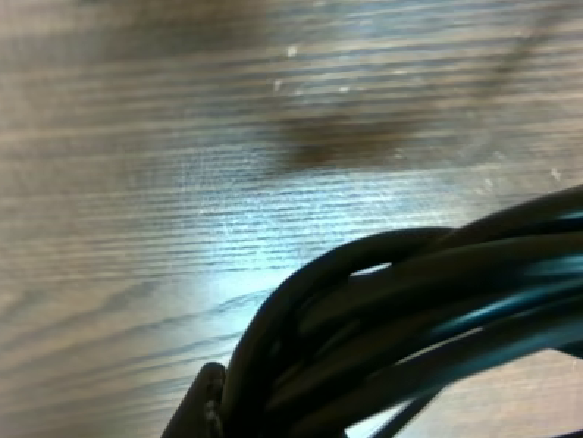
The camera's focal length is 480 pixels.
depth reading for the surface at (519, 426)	0.23 metres
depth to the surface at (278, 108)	0.15 metres
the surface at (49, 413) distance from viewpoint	0.22 metres
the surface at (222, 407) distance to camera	0.08 metres
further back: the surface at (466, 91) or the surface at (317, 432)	The surface at (466, 91)
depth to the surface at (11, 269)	0.18 metres
